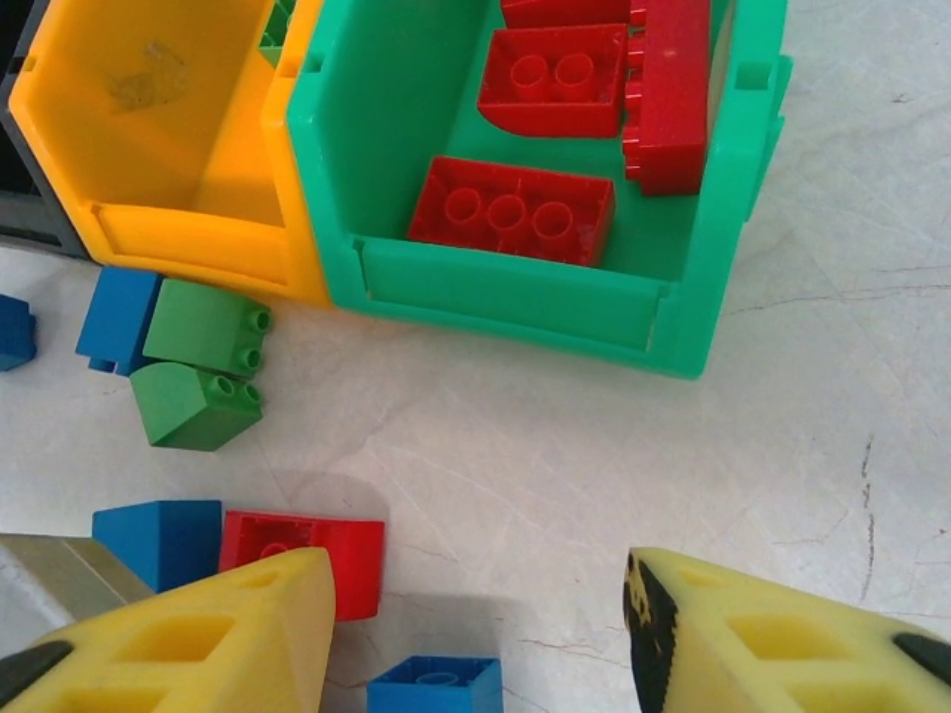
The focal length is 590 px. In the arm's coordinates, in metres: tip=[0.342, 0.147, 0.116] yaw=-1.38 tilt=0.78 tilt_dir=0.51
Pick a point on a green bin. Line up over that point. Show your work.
Green bin: at (520, 290)
Going straight down, the gripper lands at: (573, 550)
Error right in the image ~ -0.005 m
Error up in the image ~ 0.073 m
Image right, in the arm's axes = (cos(yaw), sin(yaw)) = (cos(-1.38), sin(-1.38)) = (0.190, -0.982)
Image up, in the arm's axes = (-sin(yaw), cos(yaw)) = (0.982, 0.190)
Move = error right * image right + error up * image up = -0.005 * (0.190, -0.982) + 0.073 * (0.982, 0.190) = (0.071, 0.019) m
New position = tip + move = (0.342, 0.147) + (0.071, 0.019) = (0.413, 0.166) m
Length of the move = sqrt(0.071**2 + 0.019**2) = 0.073 m
Lined up to begin with (within 0.02 m)? 0.073 >= 0.02, so no
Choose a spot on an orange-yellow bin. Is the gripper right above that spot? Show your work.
Orange-yellow bin: at (180, 135)
Going straight down, the gripper lands at: (573, 550)
Error right in the image ~ -0.160 m
Error up in the image ~ 0.174 m
Image right, in the arm's axes = (cos(yaw), sin(yaw)) = (cos(-1.38), sin(-1.38)) = (0.190, -0.982)
Image up, in the arm's axes = (-sin(yaw), cos(yaw)) = (0.982, 0.190)
Move = error right * image right + error up * image up = -0.160 * (0.190, -0.982) + 0.174 * (0.982, 0.190) = (0.140, 0.190) m
New position = tip + move = (0.342, 0.147) + (0.140, 0.190) = (0.482, 0.337) m
Length of the move = sqrt(0.140**2 + 0.190**2) = 0.236 m
Lined up (within 0.02 m)? 0.236 >= 0.02, so no
